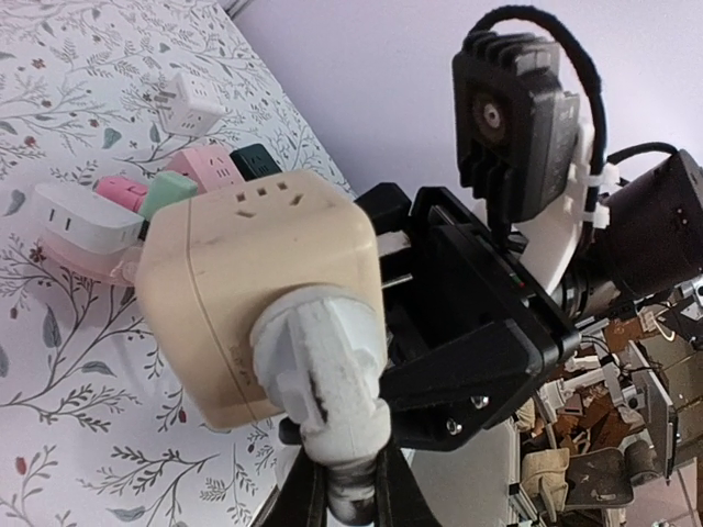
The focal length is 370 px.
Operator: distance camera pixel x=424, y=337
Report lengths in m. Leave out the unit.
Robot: 0.150
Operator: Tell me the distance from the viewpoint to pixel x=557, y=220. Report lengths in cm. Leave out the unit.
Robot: 11.7
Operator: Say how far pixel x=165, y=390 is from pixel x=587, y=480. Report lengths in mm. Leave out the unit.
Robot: 2072
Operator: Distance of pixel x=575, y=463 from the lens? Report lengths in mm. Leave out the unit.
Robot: 1582
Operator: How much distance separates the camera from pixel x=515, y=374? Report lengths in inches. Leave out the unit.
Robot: 3.9
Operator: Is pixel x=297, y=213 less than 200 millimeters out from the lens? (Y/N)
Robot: Y.
